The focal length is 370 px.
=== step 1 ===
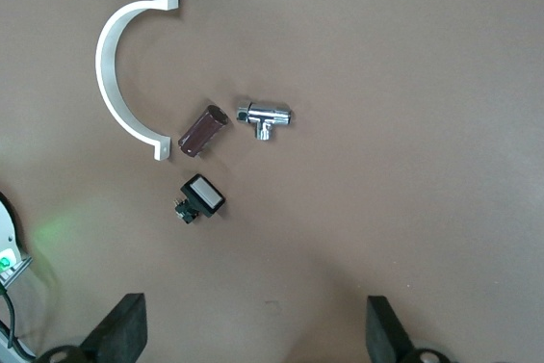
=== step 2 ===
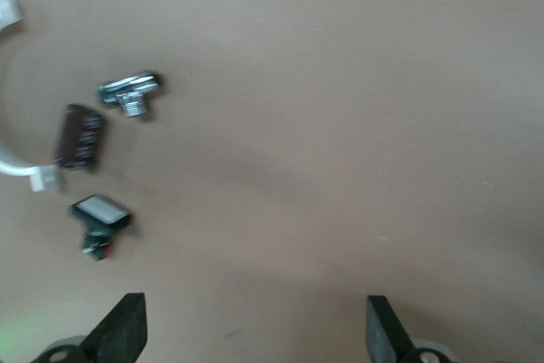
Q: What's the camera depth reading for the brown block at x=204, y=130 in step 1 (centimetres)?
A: 42.6 cm
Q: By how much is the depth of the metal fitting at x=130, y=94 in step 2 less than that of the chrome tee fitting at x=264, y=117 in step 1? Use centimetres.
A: 6.4 cm
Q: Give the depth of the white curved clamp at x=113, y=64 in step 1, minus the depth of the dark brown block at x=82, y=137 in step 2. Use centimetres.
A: 8.9 cm
